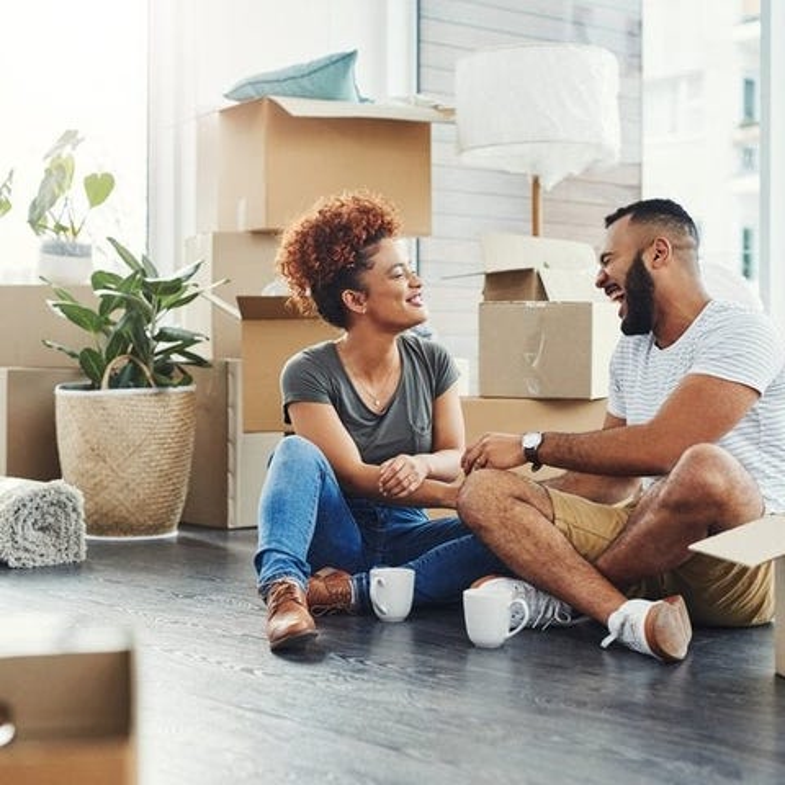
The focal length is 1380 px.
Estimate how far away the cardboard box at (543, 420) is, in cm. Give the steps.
Edge pixels: (463, 419), (603, 422)
True span ~ 34.8 cm
Span in pixels = sqrt((603 - 463)**2 + (422 - 419)**2) = 140 px
Depth = focal length * true span / span in pixels = 1380 * 34.8 / 140 = 343.0 cm
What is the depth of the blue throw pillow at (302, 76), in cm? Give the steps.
Edge pixels: (223, 96), (357, 83)
True span ~ 38.9 cm
Span in pixels = sqrt((357 - 223)**2 + (96 - 83)**2) = 135 px
Depth = focal length * true span / span in pixels = 1380 * 38.9 / 135 = 397.6 cm
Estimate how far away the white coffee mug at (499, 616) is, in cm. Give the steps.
Edge pixels: (463, 611), (529, 611)
True span ~ 11.2 cm
Span in pixels = 529 - 463 = 66 px
Depth = focal length * true span / span in pixels = 1380 * 11.2 / 66 = 234.2 cm
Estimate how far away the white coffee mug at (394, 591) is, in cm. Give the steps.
Edge pixels: (392, 567), (392, 622)
True span ~ 10.2 cm
Span in pixels = 622 - 567 = 55 px
Depth = focal length * true span / span in pixels = 1380 * 10.2 / 55 = 255.9 cm
